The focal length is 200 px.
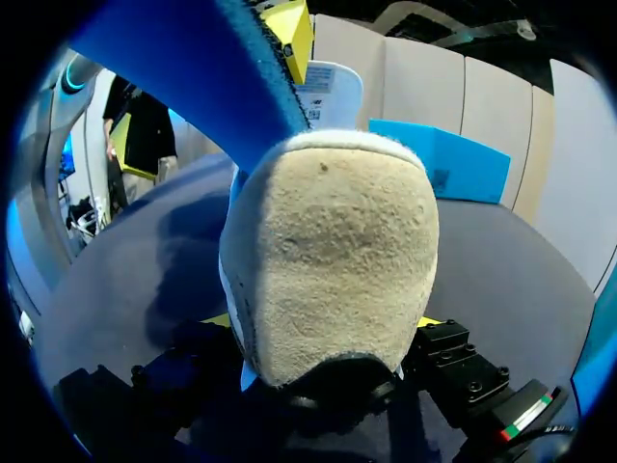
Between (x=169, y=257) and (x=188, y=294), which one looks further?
(x=169, y=257)

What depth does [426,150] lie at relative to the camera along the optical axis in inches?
12.86

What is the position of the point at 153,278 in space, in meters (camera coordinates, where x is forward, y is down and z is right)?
(0.150, 0.041, -0.170)

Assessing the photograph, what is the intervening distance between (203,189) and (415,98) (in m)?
1.927

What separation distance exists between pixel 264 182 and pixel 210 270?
15.7 centimetres

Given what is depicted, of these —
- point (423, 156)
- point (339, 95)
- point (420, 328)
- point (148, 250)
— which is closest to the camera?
point (420, 328)

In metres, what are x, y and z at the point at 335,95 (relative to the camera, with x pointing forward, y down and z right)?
(0.130, -0.110, 0.010)

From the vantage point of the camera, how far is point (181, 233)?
21.9 cm

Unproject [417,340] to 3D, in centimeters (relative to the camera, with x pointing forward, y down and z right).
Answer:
(7.2, 4.5, 4.1)

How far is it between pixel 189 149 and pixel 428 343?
2.189 m

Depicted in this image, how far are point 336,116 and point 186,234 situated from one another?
221mm

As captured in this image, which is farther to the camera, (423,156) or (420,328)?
(423,156)

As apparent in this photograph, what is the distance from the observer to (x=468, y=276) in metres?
0.175

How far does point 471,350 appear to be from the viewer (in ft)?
0.181

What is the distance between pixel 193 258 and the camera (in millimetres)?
181

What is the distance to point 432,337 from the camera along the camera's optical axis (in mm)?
65

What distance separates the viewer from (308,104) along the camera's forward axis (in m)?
0.138

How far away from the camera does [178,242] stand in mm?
203

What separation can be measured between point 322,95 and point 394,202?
0.130 meters

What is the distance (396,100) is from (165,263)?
2.011 meters

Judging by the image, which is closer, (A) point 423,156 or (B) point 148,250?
(B) point 148,250

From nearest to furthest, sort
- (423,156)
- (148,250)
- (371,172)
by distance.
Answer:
(371,172), (148,250), (423,156)

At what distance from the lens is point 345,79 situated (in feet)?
0.385
